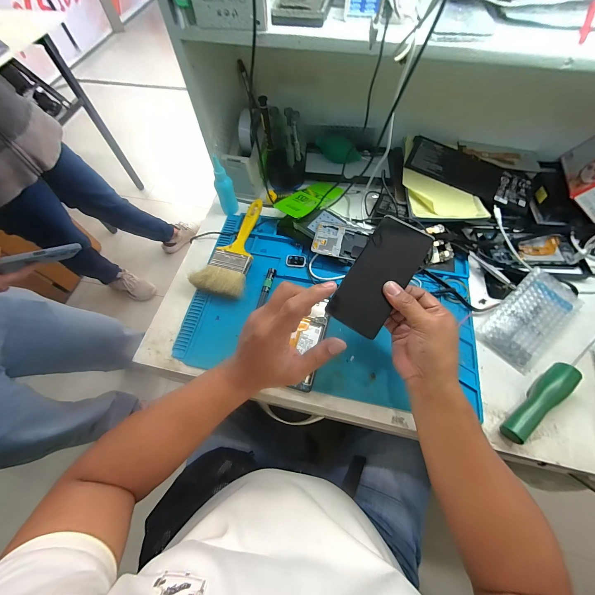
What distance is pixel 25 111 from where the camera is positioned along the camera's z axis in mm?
680

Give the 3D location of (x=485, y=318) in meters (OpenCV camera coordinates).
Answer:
(0.311, 0.035, 0.440)

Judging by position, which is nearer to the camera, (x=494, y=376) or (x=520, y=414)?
(x=520, y=414)

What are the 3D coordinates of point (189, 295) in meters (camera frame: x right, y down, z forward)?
(-0.194, -0.004, 0.476)

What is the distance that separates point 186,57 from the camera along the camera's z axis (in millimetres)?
404

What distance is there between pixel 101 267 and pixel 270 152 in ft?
3.290

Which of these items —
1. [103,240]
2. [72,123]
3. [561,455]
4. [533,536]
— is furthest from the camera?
[103,240]

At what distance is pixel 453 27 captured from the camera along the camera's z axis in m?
0.322

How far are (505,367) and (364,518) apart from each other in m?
0.306

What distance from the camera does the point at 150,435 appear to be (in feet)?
1.025

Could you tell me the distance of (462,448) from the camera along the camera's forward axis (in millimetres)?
289

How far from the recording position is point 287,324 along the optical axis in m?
0.280

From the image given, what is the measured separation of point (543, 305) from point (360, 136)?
1.557 ft

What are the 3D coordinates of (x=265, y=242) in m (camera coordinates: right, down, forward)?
(-0.064, -0.109, 0.531)

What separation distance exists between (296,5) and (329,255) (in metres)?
0.337

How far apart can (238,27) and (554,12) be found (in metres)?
0.396

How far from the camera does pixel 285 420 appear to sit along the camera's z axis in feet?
1.508

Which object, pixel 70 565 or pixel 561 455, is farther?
pixel 561 455

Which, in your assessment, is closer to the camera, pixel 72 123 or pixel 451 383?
pixel 451 383

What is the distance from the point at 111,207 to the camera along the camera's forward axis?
1027 millimetres

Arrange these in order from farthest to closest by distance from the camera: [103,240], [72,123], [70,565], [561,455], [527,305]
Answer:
1. [103,240]
2. [72,123]
3. [527,305]
4. [561,455]
5. [70,565]

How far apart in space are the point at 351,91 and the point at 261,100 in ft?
0.623

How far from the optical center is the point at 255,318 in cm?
30.5
